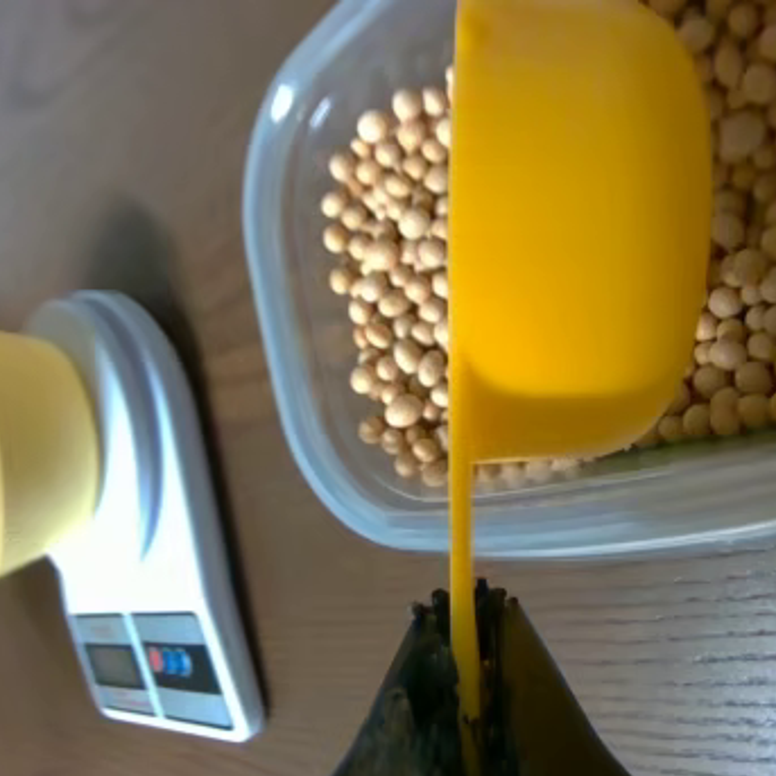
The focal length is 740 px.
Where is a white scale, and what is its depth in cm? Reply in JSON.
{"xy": [152, 611], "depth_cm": 34.5}
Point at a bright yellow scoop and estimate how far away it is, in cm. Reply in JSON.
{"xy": [580, 111], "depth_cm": 8.9}
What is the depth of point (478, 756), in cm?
6.4
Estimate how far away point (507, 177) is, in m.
0.087
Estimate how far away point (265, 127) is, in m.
0.173
